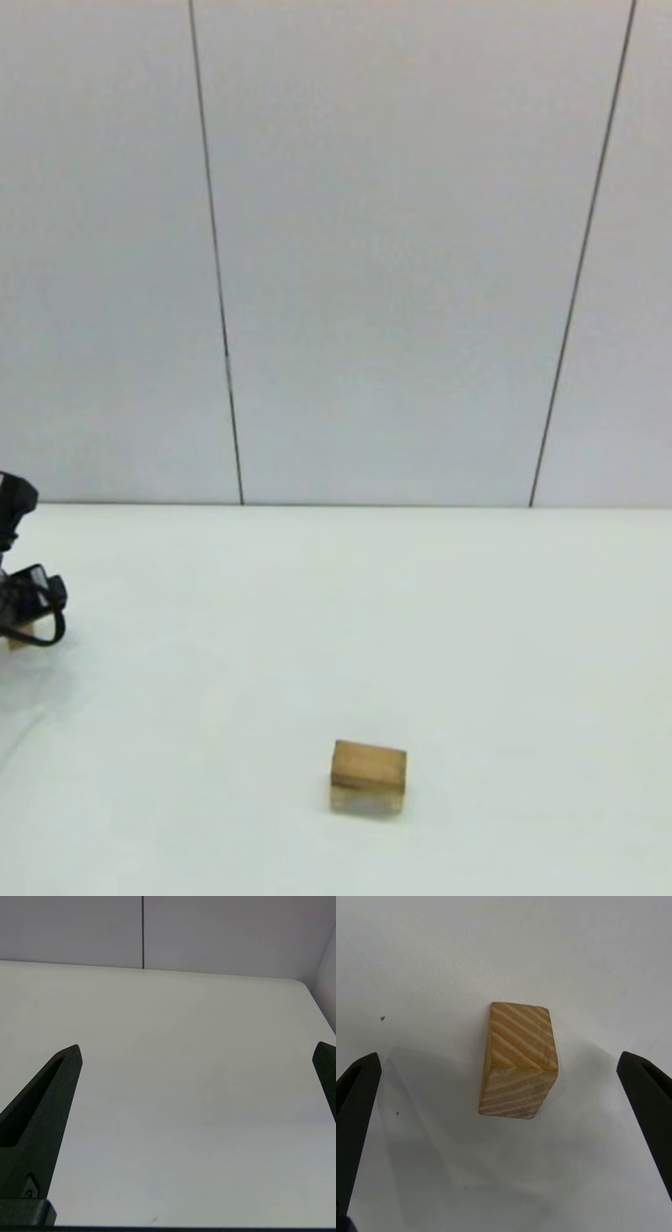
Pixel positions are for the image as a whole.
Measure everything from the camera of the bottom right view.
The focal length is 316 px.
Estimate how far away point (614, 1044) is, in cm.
14.0
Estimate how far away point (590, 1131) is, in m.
0.14
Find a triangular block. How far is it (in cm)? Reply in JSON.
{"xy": [518, 1062], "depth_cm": 11.4}
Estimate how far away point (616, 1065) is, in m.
0.14
